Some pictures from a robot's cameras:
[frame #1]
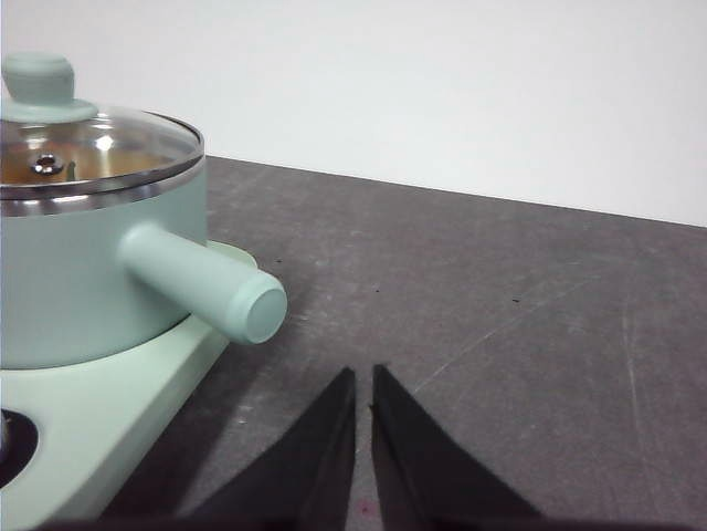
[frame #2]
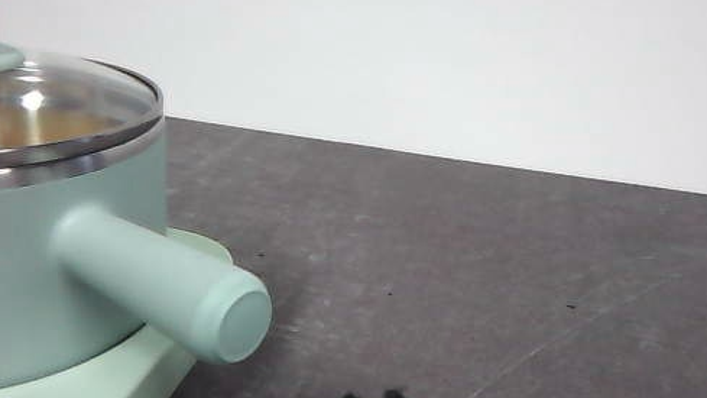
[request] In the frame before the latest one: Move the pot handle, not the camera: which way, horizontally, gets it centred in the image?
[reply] Right.
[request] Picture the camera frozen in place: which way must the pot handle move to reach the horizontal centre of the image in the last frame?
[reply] Right.
